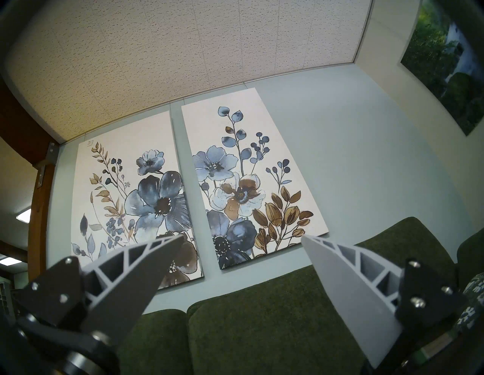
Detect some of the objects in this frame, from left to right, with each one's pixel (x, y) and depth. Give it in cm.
floral canvas painting: [128, 189]; 112.0 cm
floral canvas painting: [258, 202]; 104.4 cm
dark green couch: [288, 323]; 48.2 cm

